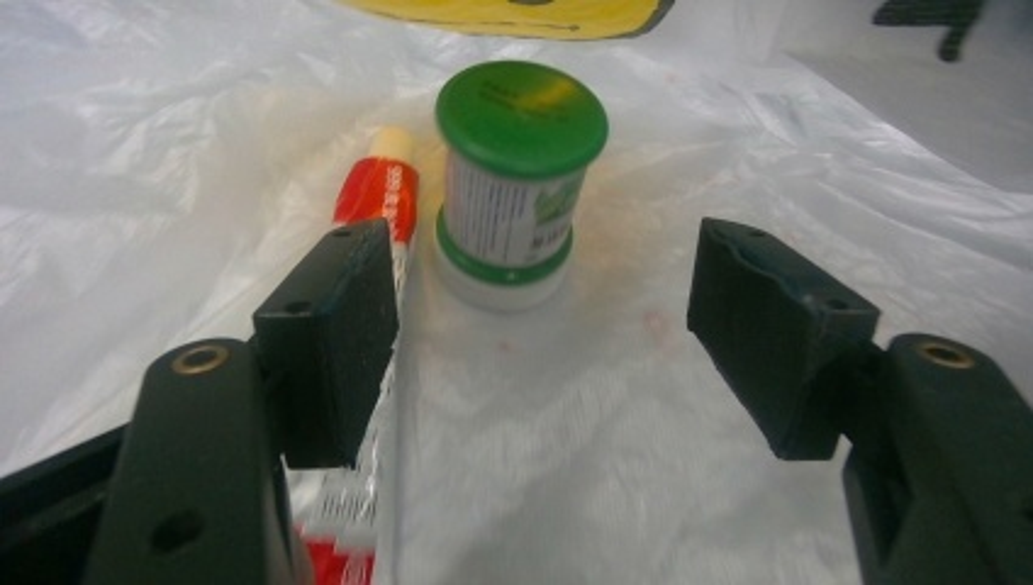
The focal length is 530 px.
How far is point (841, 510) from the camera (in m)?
0.130
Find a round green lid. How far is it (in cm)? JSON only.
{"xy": [522, 118], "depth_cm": 11.9}
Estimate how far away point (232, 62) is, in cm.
19.3
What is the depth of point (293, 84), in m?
0.192
